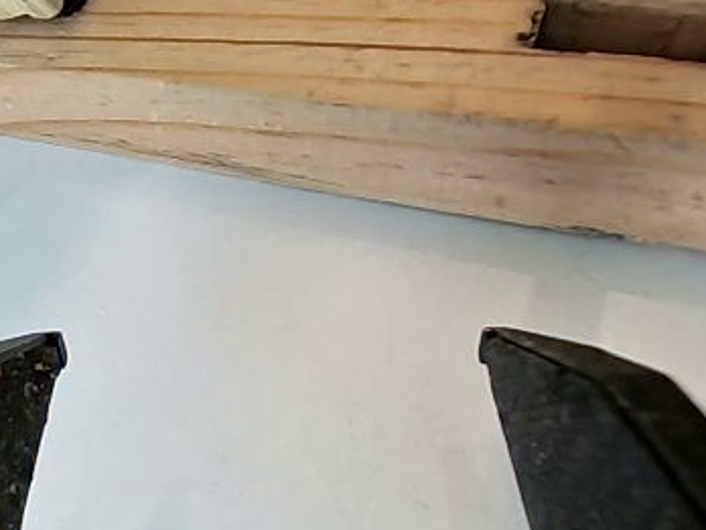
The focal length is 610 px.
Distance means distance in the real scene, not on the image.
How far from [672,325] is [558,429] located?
2.33 inches

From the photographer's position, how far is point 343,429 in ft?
0.399

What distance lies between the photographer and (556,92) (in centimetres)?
12.0

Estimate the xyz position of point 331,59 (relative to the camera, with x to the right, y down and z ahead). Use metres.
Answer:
(-0.005, -0.043, 0.133)

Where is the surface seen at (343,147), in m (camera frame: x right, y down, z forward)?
(-0.002, -0.025, 0.137)

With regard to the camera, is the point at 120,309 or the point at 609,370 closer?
the point at 609,370

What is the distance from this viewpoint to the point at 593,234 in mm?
139

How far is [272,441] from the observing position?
0.121 metres

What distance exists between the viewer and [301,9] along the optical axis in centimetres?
14.3

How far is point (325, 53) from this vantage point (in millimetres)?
134

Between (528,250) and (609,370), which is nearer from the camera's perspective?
(609,370)

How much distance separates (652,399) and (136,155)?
5.44 inches

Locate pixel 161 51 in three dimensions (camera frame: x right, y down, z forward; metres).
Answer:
(-0.045, -0.050, 0.142)

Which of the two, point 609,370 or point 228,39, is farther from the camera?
point 228,39

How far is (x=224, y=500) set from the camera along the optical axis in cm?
11.5

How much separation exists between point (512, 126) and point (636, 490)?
2.85 inches

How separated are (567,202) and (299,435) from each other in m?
0.071

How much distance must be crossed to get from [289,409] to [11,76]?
113 mm

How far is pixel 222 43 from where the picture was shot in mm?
141

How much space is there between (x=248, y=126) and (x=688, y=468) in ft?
0.356

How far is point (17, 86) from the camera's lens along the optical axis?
0.508ft
